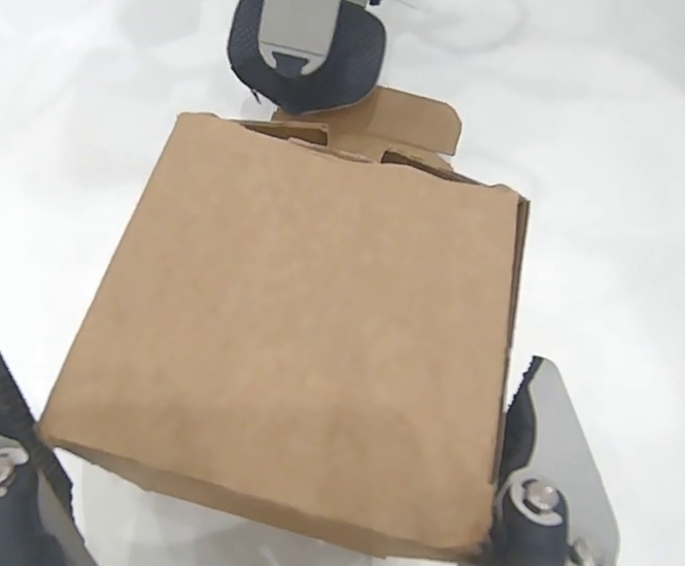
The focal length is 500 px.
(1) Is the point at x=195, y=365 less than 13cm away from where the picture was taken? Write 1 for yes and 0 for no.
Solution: 1
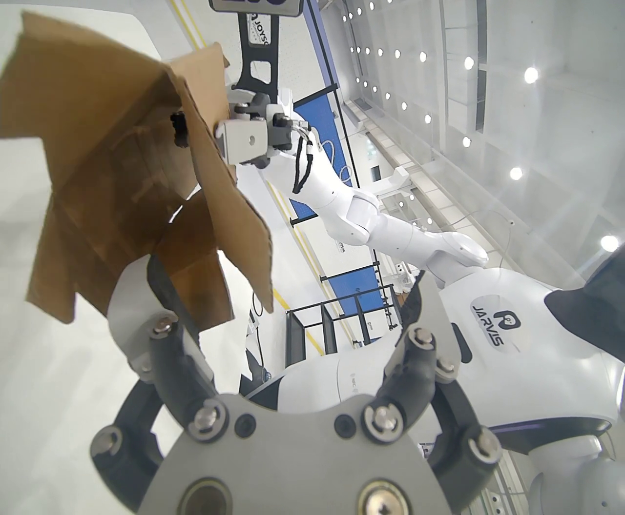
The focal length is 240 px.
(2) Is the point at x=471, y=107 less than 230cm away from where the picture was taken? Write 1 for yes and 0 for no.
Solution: 0
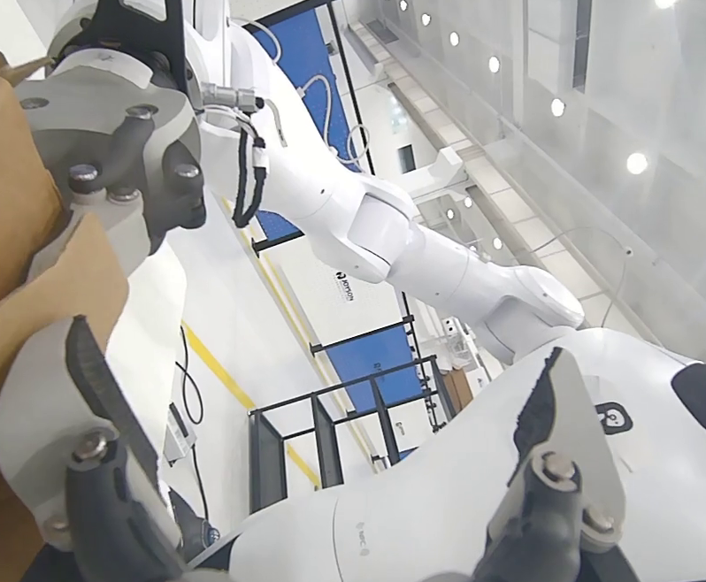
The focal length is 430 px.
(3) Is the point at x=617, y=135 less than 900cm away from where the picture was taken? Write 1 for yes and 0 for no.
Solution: 1
